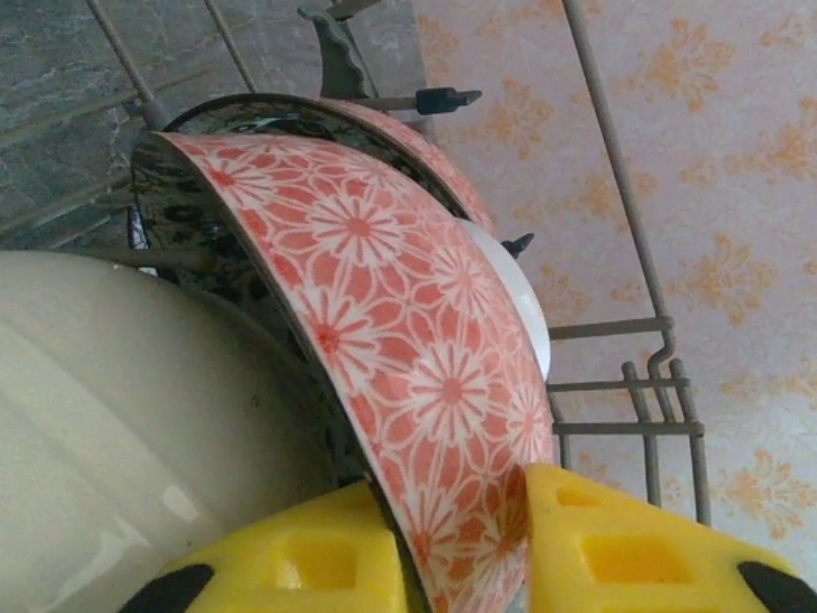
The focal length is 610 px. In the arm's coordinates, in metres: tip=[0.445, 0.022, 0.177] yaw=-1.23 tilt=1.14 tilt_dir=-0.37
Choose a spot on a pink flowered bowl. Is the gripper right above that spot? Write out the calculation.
Pink flowered bowl: pixel (403, 319)
Spot straight below the gripper: (30, 478)
Offset right in the picture ≈ -0.025 m (as if seen from straight overhead; perspective puts the point's pixel right of the landing spot)
Offset up in the picture ≈ 0.023 m
Picture right, in the arm's axes = (cos(yaw), sin(yaw)) = (cos(-1.23), sin(-1.23)) = (0.334, -0.942)
Picture up, in the arm's axes = (-sin(yaw), cos(yaw)) = (0.942, 0.334)
Move = offset right × picture right + offset up × picture up = -0.025 × (0.334, -0.942) + 0.023 × (0.942, 0.334) = (0.013, 0.031) m
New position = tip + move = (0.445, 0.022) + (0.013, 0.031) = (0.458, 0.053) m
Distance to move = √(0.013² + 0.031²) = 0.034 m
Lined up (within 0.02 m)? 0.034 ≥ 0.02, so no
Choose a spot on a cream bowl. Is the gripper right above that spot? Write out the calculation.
Cream bowl: pixel (108, 414)
Spot straight below the gripper: (30, 478)
Offset right in the picture ≈ -0.044 m (as if seen from straight overhead; perspective puts the point's pixel right of the landing spot)
Offset up in the picture ≈ 0.010 m
Picture right, in the arm's axes = (cos(yaw), sin(yaw)) = (cos(-1.23), sin(-1.23)) = (0.334, -0.942)
Picture up, in the arm's axes = (-sin(yaw), cos(yaw)) = (0.942, 0.334)
Move = offset right × picture right + offset up × picture up = -0.044 × (0.334, -0.942) + 0.010 × (0.942, 0.334) = (-0.005, 0.045) m
New position = tip + move = (0.445, 0.022) + (-0.005, 0.045) = (0.440, 0.067) m
Distance to move = √((-0.005)² + 0.045²) = 0.045 m
Lined up (within 0.02 m)? 0.045 ≥ 0.02, so no
